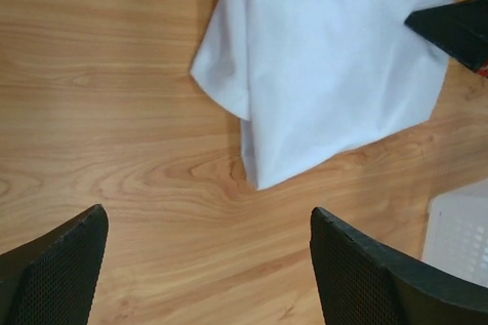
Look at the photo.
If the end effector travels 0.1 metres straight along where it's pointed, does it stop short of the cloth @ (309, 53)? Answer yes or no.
Yes
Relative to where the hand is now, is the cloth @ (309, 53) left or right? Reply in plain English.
For alignment with the cloth @ (309, 53), the direction of travel is right.
